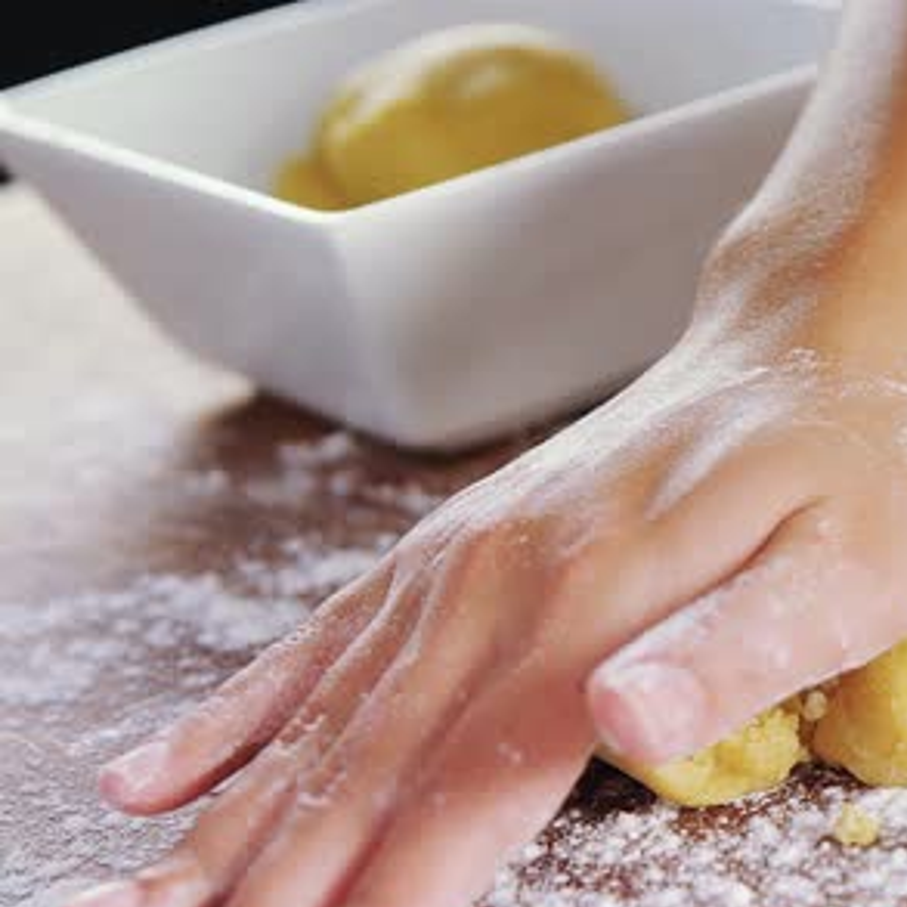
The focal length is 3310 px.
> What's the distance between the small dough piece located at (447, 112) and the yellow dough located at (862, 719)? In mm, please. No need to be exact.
roughly 224 mm
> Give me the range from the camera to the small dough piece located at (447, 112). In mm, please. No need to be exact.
roughly 714 mm
